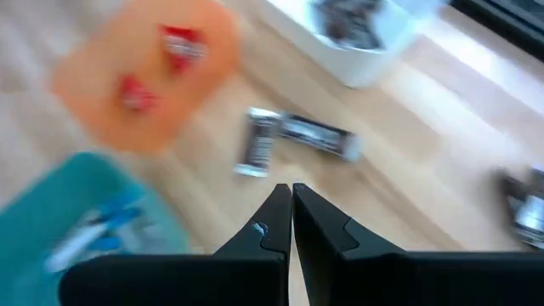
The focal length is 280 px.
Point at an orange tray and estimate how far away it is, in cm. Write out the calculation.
Pixel: (123, 51)
Opposite edges: (110, 22), (196, 109)
Size in the image = √((196 − 110)² + (109 − 22)²) = 122 px
Real size ≈ 13.2 cm
Depth = focal length × real size / size in the image = 280 × 13.2 / 122 = 30.3 cm
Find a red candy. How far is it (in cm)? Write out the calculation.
Pixel: (185, 48)
Opposite edges: (166, 50), (202, 41)
Size in the image = √((202 − 166)² + (50 − 41)²) = 37 px
Real size ≈ 4.4 cm
Depth = focal length × real size / size in the image = 280 × 4.4 / 37 = 33.3 cm
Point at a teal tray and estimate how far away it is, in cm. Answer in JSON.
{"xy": [80, 185], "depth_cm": 26.5}
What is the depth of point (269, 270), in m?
0.034
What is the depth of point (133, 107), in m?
0.316
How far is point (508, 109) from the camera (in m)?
0.285
